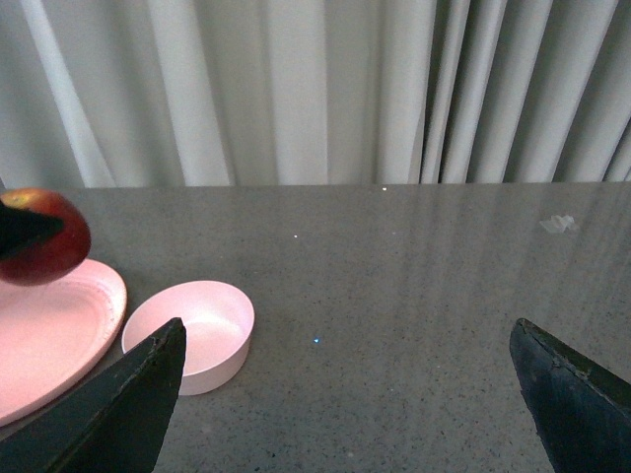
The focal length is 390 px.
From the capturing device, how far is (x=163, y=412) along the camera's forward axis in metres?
0.088

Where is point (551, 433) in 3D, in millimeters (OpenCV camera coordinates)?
(52, 42, 85)

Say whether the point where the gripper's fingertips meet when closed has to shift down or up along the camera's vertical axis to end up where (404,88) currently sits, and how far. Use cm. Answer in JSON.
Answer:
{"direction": "up", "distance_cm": 25.7}

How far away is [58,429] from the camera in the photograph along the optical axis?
6.3 cm

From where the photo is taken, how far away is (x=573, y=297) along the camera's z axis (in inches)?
17.95

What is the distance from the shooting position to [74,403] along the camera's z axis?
0.226 ft

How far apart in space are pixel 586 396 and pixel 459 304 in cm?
39.0

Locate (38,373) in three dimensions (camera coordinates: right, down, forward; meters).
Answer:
(-0.260, 0.125, 0.366)

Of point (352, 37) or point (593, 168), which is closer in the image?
point (352, 37)

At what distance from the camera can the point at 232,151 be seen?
703 mm

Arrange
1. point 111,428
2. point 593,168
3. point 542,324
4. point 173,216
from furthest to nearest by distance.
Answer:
1. point 593,168
2. point 173,216
3. point 542,324
4. point 111,428

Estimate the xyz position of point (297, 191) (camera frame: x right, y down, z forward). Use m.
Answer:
(-0.033, -0.089, 0.707)

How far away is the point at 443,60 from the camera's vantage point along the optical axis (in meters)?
0.576

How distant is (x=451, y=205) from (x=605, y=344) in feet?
1.036

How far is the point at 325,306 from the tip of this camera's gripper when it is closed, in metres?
0.348

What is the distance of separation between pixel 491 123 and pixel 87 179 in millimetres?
726

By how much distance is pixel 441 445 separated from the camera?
31.0cm

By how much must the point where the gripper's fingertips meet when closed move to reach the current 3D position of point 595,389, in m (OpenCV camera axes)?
(0.045, 0.006, -0.027)

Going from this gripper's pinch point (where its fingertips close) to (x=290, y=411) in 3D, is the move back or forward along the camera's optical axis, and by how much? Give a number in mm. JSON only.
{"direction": "forward", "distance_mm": 236}

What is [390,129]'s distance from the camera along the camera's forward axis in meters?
0.643

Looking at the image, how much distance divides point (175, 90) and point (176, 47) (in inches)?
2.53

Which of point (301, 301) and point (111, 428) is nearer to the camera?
point (111, 428)

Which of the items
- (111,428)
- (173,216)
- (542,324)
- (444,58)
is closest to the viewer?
(111,428)

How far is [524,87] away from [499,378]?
457mm

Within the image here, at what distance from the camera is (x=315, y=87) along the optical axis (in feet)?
2.012

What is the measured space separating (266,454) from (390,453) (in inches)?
3.82

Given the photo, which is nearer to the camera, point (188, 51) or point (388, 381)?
point (388, 381)
